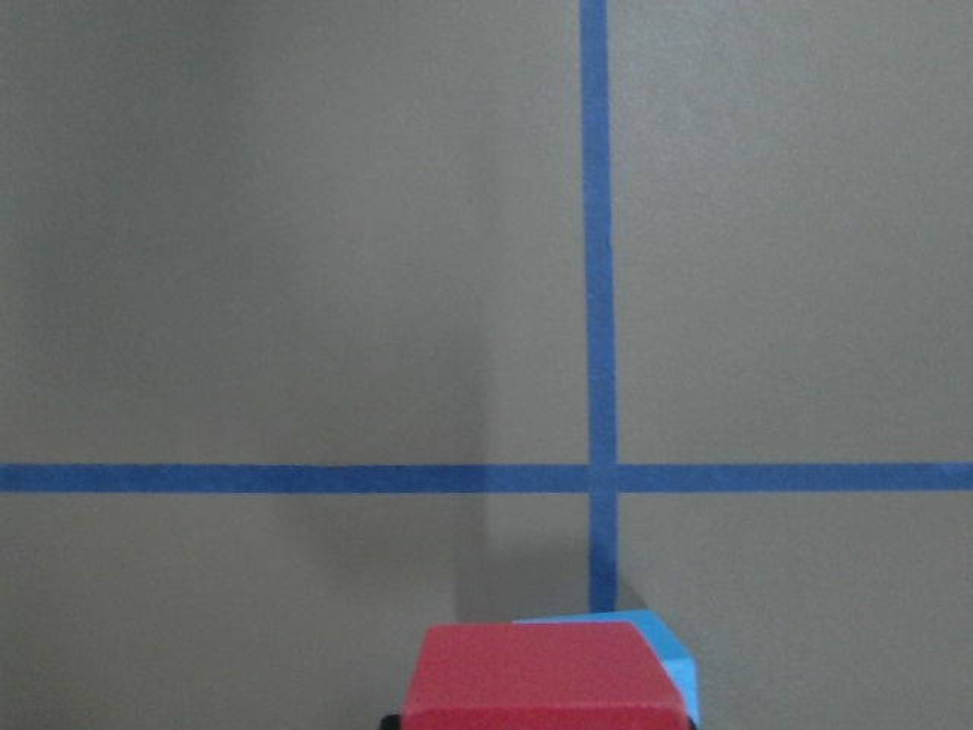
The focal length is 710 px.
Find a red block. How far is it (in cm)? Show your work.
Pixel: (484, 676)
Opposite edges: (414, 676), (668, 676)
Apparent size = 668 - 414 = 254 px
Actual size: about 5.0 cm
Distance from the camera = focal length * actual size / apparent size = 710 * 5.0 / 254 = 14.0 cm
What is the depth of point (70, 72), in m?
0.25
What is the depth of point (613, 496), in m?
0.25
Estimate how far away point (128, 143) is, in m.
0.25
